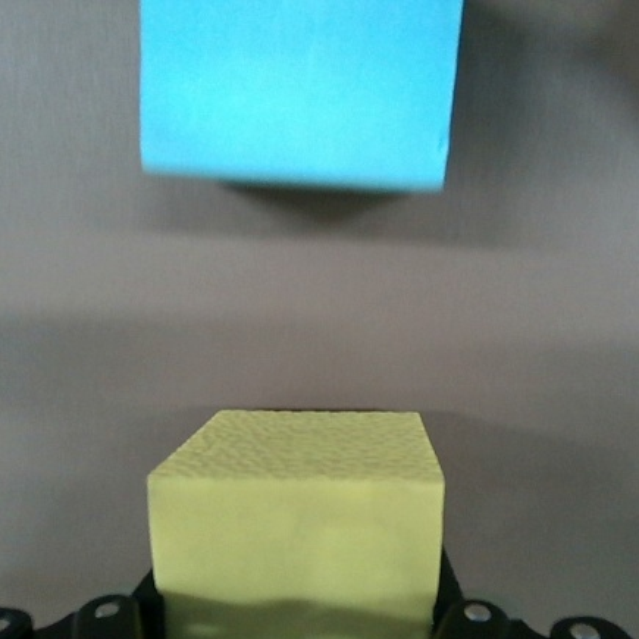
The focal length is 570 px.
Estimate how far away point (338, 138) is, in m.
0.114
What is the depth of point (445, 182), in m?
0.170
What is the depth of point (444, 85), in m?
0.111
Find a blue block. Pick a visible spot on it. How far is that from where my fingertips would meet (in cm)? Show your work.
Where the fingertips would meet: at (309, 574), depth ~ 16.4 cm
Blue block: at (268, 91), depth ~ 11.2 cm
Ahead = object depth - fingertip depth = 11.2 - 16.4 = -5.2 cm
Right of the fingertips ~ -0.5 cm
Down from the fingertips ~ -11.5 cm
Straight-line distance = sqrt(ahead**2 + right**2 + down**2) = sqrt((-5.2)**2 + (-0.5)**2 + (-11.5)**2) = 12.6 cm
